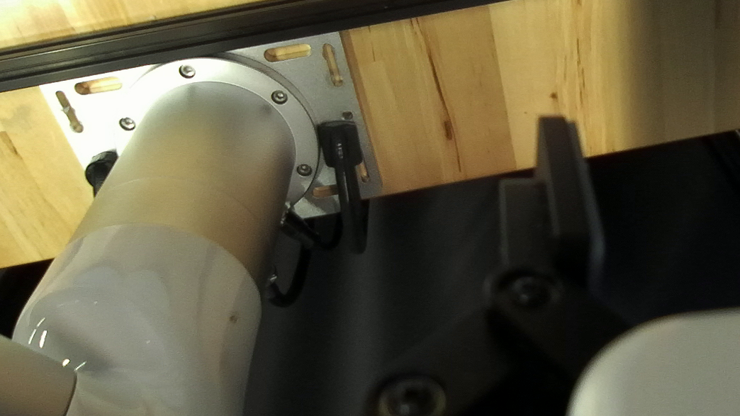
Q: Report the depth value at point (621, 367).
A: 7.3 centimeters
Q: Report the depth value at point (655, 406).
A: 6.8 centimeters
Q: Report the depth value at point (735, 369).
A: 6.9 centimeters
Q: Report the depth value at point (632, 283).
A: 68.8 centimeters
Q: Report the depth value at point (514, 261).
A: 10.9 centimeters
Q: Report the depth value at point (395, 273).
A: 72.8 centimeters
